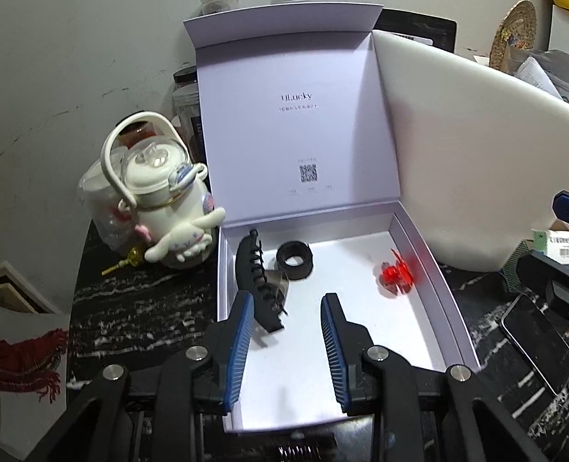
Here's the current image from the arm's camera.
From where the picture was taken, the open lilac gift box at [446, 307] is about 0.241m away.
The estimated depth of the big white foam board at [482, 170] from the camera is 0.230m.
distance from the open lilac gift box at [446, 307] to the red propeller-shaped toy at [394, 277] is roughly 0.073m
